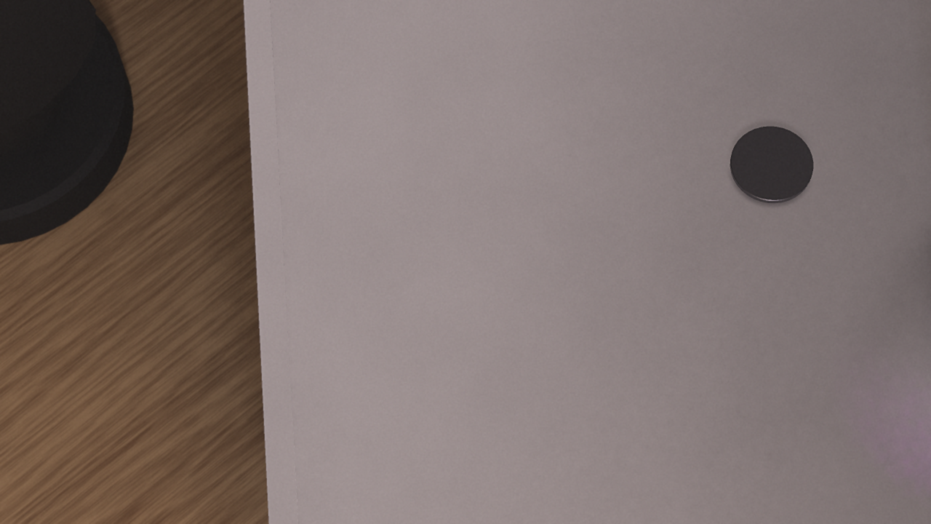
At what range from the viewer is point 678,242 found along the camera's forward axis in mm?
635

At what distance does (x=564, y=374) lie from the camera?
2.031ft

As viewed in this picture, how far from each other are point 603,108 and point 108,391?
457 millimetres

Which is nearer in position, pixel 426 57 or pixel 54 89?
pixel 426 57

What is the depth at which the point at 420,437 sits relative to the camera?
2.009 feet

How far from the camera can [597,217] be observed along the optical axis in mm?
638

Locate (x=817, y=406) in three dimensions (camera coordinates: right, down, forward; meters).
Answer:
(0.102, 0.042, 0.614)

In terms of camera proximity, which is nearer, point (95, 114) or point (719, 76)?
point (719, 76)

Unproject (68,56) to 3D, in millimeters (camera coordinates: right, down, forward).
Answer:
(-182, -94, 972)

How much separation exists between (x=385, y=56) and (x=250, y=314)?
41.1 cm

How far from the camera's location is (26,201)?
104.1 cm

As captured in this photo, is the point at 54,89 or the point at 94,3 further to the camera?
the point at 94,3

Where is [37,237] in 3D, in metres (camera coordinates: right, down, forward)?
(-0.217, -0.012, 1.072)

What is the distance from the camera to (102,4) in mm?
1124

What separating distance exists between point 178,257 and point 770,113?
0.481 m

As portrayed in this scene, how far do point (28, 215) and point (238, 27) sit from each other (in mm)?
157

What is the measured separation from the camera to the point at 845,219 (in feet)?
2.089

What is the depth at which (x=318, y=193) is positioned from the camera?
0.643 m

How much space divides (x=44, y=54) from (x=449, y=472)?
0.426 metres

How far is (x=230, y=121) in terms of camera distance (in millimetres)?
1096

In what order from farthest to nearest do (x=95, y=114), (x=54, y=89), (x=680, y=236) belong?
1. (x=95, y=114)
2. (x=54, y=89)
3. (x=680, y=236)

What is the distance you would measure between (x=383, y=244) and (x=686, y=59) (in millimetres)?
112

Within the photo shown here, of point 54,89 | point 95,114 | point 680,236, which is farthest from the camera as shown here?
point 95,114
